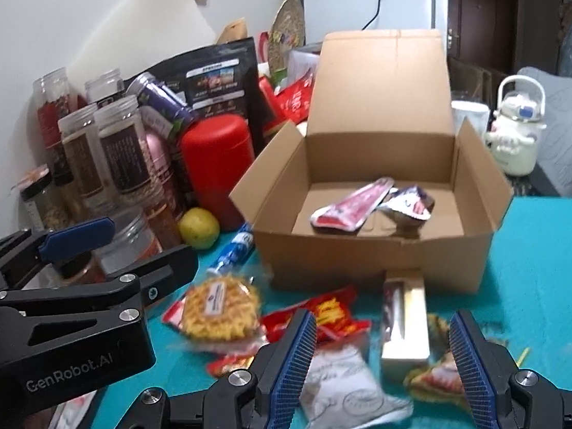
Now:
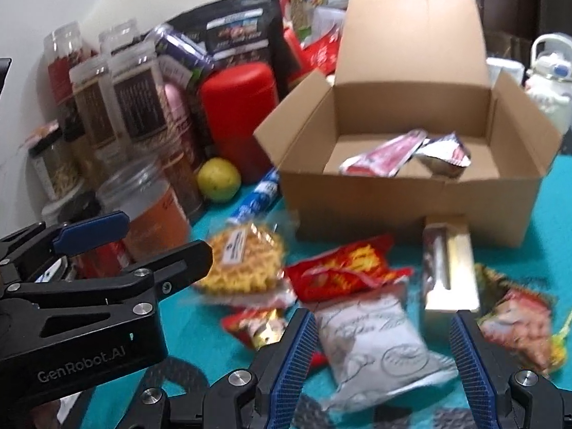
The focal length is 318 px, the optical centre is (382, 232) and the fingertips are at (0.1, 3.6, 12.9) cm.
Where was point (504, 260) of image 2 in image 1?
[460, 306]
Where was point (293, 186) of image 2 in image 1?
[266, 243]
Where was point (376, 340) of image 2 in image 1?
[338, 386]
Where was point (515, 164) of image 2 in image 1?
[473, 215]
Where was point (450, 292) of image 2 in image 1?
[404, 341]
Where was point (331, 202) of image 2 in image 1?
[300, 257]
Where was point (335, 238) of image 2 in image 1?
[305, 290]
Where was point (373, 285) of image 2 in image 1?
[335, 338]
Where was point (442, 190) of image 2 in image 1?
[399, 249]
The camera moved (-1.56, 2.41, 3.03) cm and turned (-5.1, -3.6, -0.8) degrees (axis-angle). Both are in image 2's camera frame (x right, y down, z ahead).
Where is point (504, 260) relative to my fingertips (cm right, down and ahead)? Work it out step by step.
In image 1: (460, 306)
Lens distortion: too large to triangulate
Estimated depth ≈ 29.0 cm
Right of the camera ≈ 11.7 cm
Down from the camera ≈ 2.8 cm
From the fingertips = (right, down, depth) - fingertips = (11.7, 2.8, 29.0) - (0.1, 3.6, 12.9) = (11.6, -0.8, 16.1) cm
Would closing now pinch that exact spot? no
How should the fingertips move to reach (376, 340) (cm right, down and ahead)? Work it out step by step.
In image 1: (338, 386)
Lens distortion: too large to triangulate
Estimated depth ≈ 18.3 cm
Right of the camera ≈ -0.4 cm
Down from the camera ≈ 6.5 cm
From the fingertips = (right, down, depth) - fingertips = (-0.4, 6.5, 18.3) - (0.1, 3.6, 12.9) = (-0.5, 2.9, 5.4) cm
Would closing now pinch that exact spot? no
